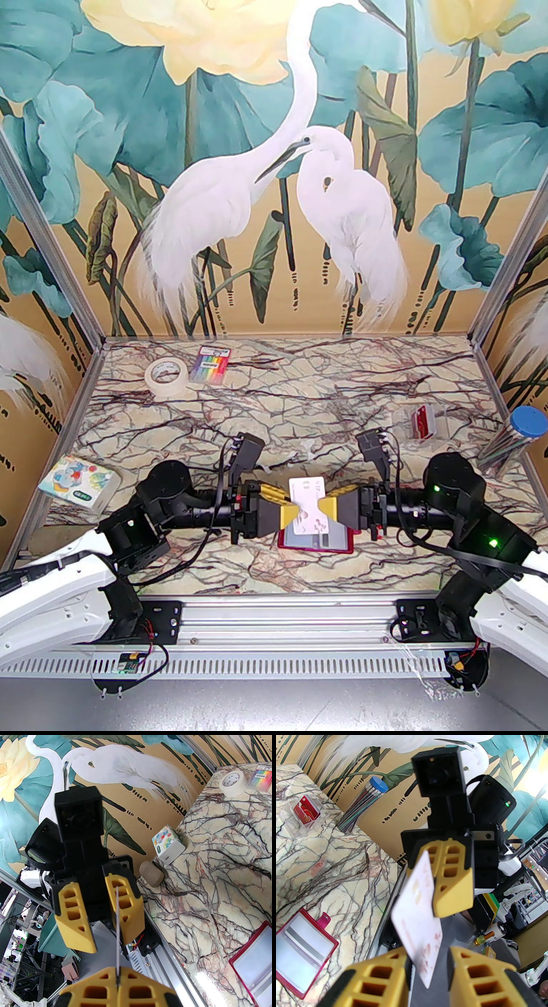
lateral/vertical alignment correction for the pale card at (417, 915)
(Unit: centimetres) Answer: left by 0.1 cm, up by 1.7 cm
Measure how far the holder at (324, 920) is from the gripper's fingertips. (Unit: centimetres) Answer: 29.6 cm
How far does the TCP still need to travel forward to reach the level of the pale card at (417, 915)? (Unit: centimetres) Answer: 0.9 cm
